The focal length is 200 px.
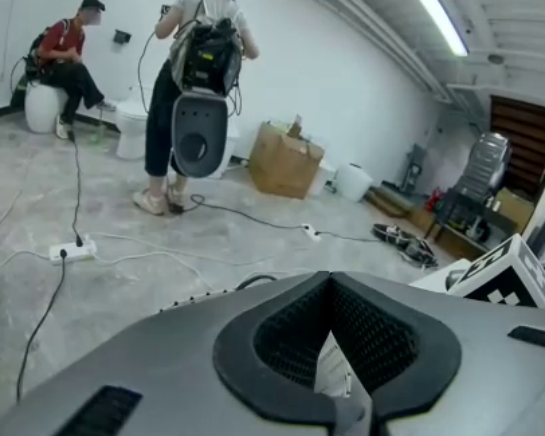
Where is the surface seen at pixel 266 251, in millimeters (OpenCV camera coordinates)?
(-42, 219, 1371)

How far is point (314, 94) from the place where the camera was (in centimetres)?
239.6

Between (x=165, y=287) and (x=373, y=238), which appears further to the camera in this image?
(x=373, y=238)

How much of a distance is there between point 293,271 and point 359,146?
2.698 m

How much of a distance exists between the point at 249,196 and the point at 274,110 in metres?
1.270

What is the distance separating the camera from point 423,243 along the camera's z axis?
6.367 feet

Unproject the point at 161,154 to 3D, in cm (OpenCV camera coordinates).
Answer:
(-63.9, -32.7, 109.9)

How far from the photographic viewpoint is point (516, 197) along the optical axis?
1.504m

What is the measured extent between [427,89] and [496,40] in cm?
189.5

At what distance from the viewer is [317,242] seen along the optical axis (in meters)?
1.657

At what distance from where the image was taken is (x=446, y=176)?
370.9cm

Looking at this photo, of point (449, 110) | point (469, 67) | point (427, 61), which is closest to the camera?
point (469, 67)

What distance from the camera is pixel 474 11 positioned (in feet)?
2.191

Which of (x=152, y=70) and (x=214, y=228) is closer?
(x=214, y=228)

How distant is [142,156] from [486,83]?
4.900 metres

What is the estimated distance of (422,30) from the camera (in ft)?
5.041

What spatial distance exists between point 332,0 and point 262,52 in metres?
1.195

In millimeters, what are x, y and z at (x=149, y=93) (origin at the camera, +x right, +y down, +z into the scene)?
(-1301, -1152, 1739)

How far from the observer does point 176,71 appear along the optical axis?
777mm

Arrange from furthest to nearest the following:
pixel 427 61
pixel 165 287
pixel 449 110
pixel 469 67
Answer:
pixel 449 110 > pixel 427 61 > pixel 469 67 > pixel 165 287

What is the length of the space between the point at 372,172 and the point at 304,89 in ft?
6.919

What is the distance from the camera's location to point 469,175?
2.149 meters

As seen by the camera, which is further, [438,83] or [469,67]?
[438,83]
